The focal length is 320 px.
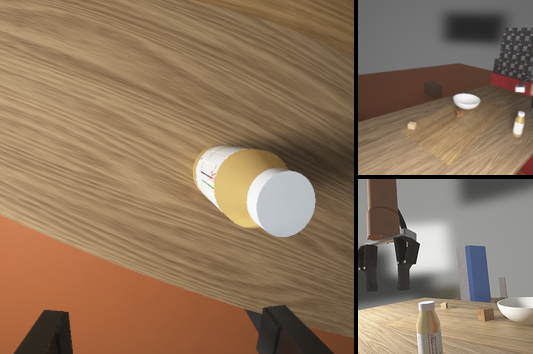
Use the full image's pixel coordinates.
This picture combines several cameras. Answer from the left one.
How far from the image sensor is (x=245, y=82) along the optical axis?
25.7cm

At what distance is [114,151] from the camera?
0.252 metres

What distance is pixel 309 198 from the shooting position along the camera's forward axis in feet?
0.452

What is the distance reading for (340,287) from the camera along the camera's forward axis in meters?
0.295

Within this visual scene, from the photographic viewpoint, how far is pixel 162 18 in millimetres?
242

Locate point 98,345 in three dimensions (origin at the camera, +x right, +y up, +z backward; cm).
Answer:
(-29.5, -66.7, -111.3)

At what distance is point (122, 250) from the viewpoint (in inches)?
10.36

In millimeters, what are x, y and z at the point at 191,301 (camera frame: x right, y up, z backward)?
(60, -460, -1127)

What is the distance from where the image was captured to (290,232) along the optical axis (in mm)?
139

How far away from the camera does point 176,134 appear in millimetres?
256

